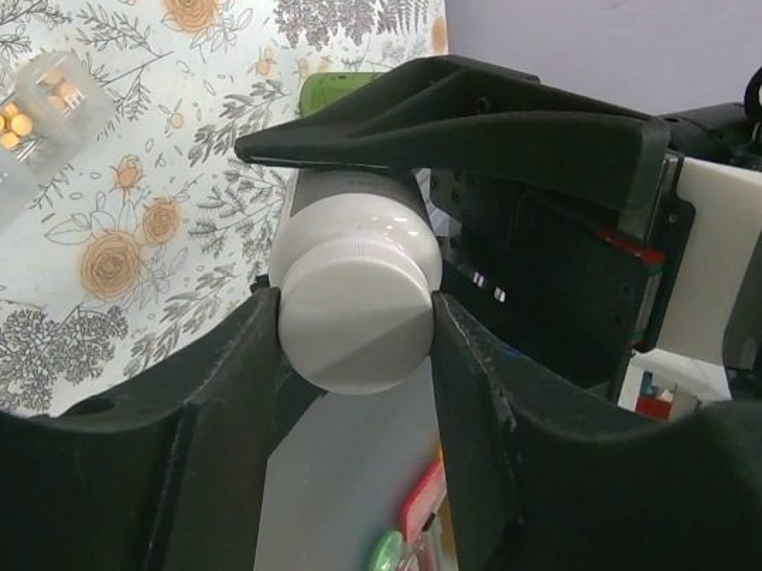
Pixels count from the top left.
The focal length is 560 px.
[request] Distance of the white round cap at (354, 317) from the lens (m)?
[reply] It's about 0.134 m away.
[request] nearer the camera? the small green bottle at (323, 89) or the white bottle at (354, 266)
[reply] The closer one is the white bottle.
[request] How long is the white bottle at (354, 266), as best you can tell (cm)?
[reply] Roughly 6.3 cm.
